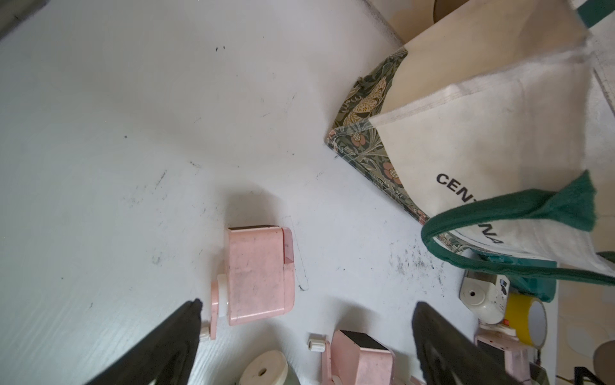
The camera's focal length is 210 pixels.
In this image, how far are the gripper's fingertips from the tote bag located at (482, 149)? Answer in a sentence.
Distance from the claw tips to the tote bag is estimated at 17.6 centimetres.
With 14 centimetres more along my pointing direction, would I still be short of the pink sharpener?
nope
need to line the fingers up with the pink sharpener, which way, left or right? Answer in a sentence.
Relative to my fingers, the pink sharpener is on my left.
